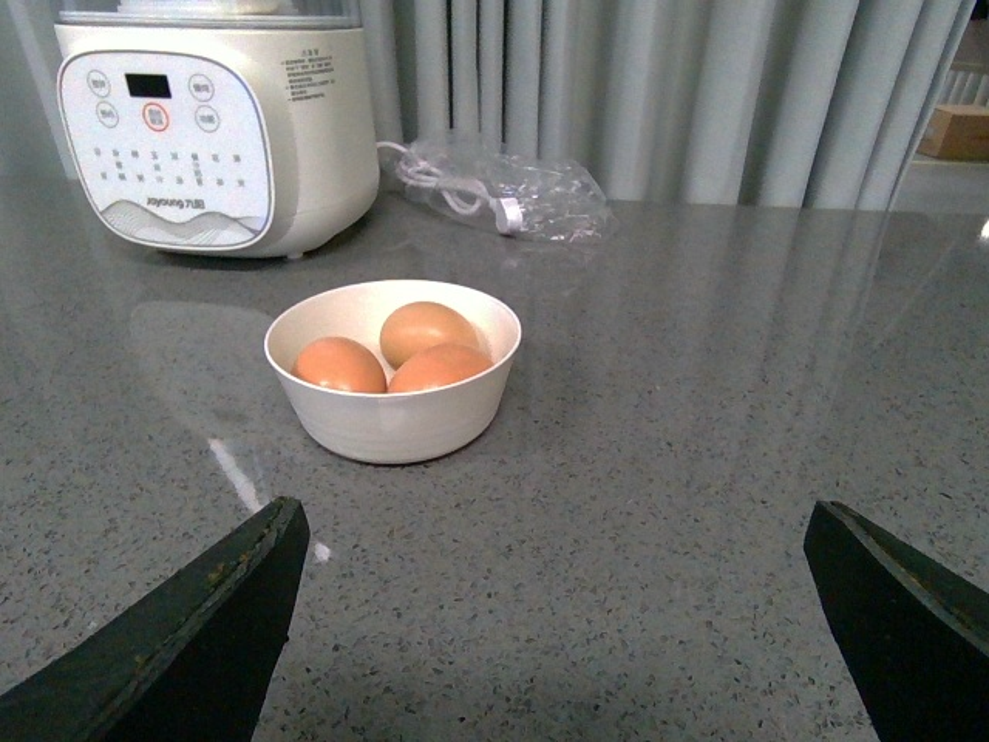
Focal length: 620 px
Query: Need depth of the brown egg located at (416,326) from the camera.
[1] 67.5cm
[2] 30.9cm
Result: 2
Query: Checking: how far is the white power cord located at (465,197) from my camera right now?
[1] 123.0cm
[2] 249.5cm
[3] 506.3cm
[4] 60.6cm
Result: 4
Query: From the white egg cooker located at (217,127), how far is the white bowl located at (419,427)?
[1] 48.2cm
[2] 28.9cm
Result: 2
